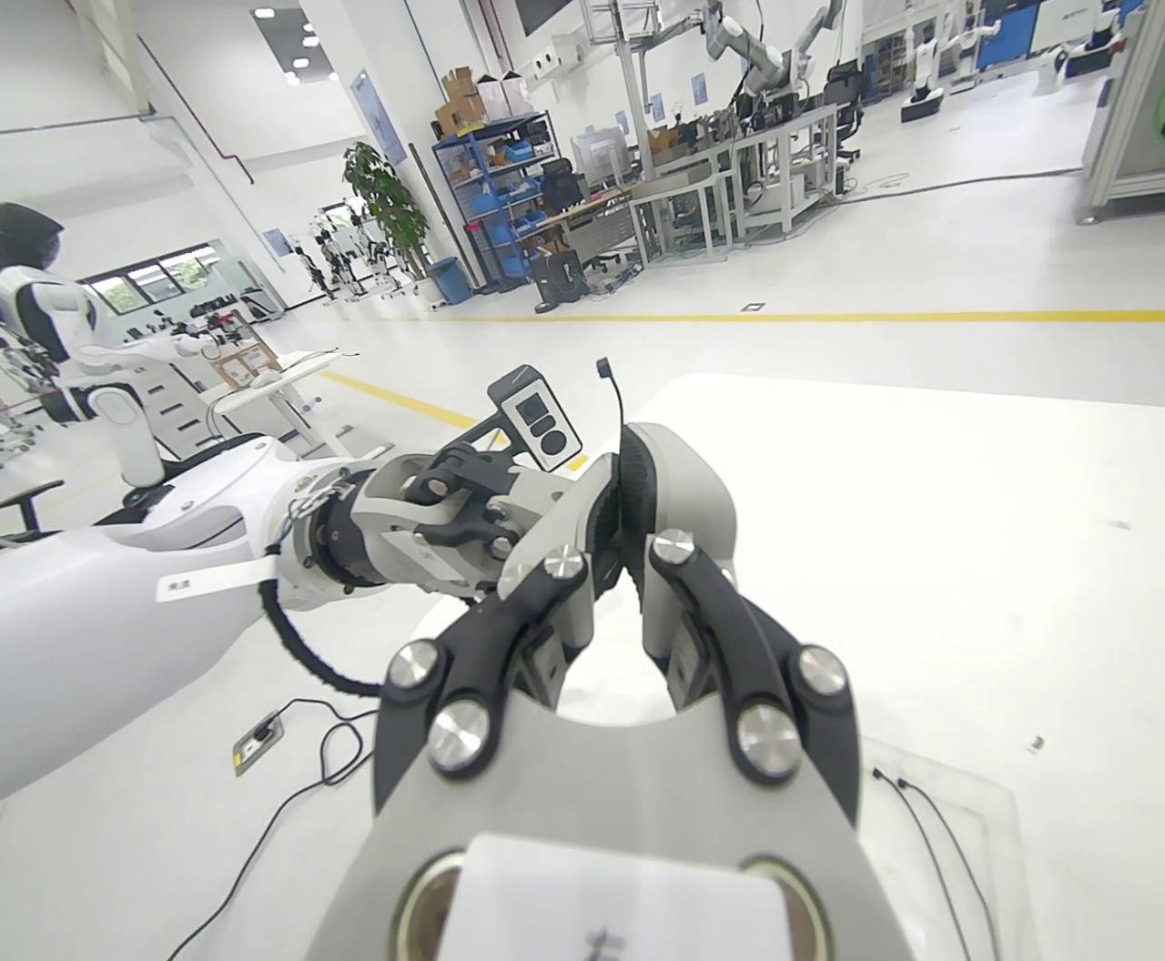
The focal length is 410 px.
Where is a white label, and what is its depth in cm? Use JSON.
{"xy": [528, 899], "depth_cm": 4.4}
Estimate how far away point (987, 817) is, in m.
0.22
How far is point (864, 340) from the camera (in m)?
1.92
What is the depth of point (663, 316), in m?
2.95
